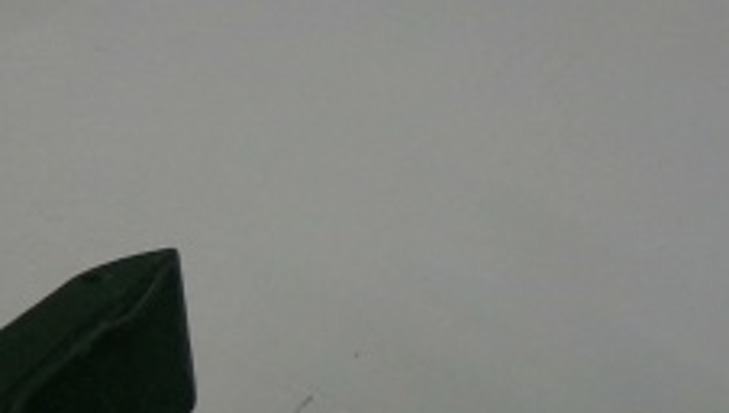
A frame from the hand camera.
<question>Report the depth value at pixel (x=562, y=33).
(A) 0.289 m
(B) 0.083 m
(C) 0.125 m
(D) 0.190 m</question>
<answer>A</answer>
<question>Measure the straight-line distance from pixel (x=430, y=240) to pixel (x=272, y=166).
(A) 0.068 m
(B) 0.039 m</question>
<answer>A</answer>
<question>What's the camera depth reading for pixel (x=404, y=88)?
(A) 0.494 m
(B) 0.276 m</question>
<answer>B</answer>
